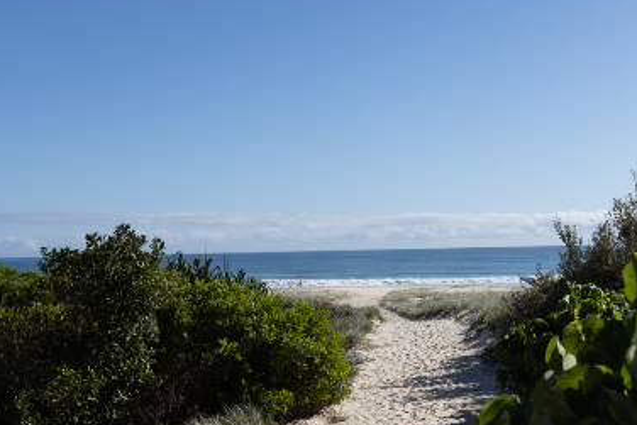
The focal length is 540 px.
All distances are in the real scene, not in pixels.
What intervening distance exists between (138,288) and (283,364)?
2.22m

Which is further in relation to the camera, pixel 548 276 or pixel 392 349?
pixel 392 349

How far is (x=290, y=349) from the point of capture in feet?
25.1

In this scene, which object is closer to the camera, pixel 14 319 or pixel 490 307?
pixel 14 319

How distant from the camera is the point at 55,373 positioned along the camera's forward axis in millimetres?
6380

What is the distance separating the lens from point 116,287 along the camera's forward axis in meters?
7.08

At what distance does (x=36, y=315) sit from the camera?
264 inches

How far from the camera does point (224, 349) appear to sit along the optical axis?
7.54 metres

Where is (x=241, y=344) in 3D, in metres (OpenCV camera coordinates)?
(-1.08, 1.89, 7.74)

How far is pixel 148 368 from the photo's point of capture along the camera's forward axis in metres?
6.97

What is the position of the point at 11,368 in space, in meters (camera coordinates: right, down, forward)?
(-3.47, 1.79, 6.39)

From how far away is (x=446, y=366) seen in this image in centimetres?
1184

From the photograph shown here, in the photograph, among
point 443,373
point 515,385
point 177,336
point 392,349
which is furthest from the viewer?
point 392,349

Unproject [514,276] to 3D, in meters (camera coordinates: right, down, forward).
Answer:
(25.14, 8.32, 67.25)

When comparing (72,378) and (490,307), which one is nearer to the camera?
(72,378)

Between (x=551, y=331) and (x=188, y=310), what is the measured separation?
195 inches

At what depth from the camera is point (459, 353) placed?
529 inches

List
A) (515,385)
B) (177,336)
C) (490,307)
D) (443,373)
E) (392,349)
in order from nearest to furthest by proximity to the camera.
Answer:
(515,385) → (177,336) → (443,373) → (392,349) → (490,307)

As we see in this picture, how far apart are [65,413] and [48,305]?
139cm

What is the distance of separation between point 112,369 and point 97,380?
0.88 feet

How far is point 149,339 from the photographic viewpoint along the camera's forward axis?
7223 mm

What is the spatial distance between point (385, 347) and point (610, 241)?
662 centimetres

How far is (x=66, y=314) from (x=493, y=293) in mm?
23405
